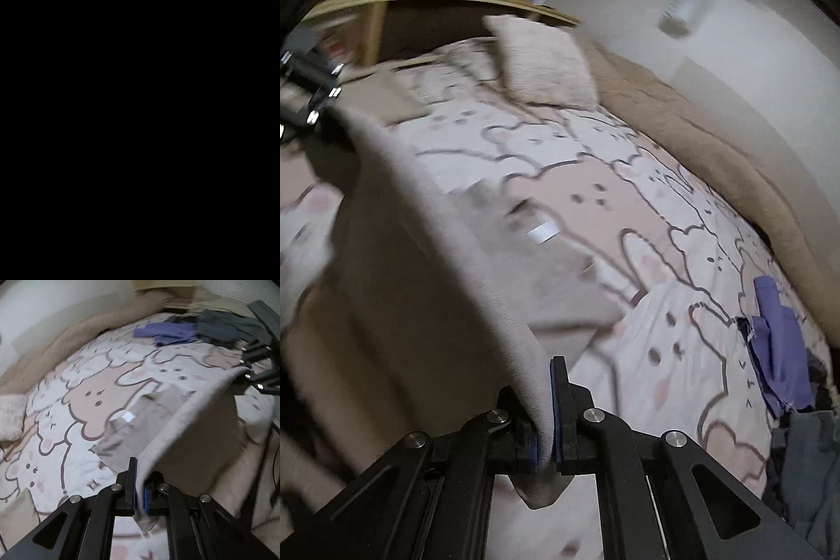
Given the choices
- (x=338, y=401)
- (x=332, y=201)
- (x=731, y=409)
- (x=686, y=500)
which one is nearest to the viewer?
(x=686, y=500)

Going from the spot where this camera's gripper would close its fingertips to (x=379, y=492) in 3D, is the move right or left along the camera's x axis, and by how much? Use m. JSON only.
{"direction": "left", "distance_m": 0.039}

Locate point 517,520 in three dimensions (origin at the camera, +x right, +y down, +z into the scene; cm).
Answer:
(-3.8, 23.7, 18.0)

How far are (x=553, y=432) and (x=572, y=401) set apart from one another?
0.52 inches

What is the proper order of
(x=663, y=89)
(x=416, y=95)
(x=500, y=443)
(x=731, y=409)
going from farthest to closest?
(x=663, y=89), (x=416, y=95), (x=731, y=409), (x=500, y=443)

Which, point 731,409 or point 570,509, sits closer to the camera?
point 570,509

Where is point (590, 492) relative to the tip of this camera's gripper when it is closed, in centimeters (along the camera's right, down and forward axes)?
(4.5, 18.8, 9.6)

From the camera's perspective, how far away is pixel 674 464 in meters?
0.052

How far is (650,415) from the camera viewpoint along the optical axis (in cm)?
31.2

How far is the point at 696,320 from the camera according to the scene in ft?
1.465

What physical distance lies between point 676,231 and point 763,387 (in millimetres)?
420

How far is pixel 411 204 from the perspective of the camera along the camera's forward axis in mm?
81

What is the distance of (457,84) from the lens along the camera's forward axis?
600 mm

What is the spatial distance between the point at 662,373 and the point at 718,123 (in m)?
1.086

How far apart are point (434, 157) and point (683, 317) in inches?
21.27

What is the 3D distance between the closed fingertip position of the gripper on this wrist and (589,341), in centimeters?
22.0

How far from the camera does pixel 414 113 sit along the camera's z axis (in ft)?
1.459

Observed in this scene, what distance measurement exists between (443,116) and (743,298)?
2.847 ft

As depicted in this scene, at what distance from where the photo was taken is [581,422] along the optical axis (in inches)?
2.85

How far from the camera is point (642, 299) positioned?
41.7cm

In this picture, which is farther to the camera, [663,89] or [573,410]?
[663,89]

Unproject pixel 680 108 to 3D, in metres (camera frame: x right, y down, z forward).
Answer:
(0.503, -0.707, 0.843)

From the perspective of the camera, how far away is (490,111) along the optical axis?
59.1cm

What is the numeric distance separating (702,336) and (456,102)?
797 millimetres

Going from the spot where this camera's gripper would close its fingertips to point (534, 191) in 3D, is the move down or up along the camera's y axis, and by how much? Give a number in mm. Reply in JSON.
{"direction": "up", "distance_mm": 204}

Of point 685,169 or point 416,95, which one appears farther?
point 685,169

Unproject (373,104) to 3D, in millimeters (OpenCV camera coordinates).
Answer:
(-408, -407, 387)
